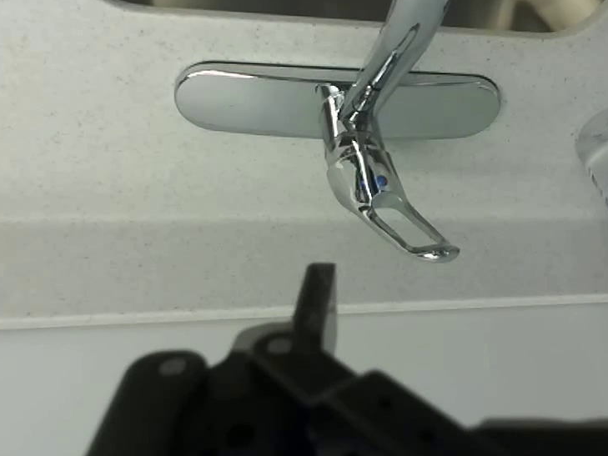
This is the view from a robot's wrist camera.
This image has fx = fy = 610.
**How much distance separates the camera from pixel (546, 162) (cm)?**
54.5 cm

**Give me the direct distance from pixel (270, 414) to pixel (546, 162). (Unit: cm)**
49.5 cm

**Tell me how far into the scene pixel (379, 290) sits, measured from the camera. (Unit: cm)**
53.1 cm

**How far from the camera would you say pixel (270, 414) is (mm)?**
118 mm

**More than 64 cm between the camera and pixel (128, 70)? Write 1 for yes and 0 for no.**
0

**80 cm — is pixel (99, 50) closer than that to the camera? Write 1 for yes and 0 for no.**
1

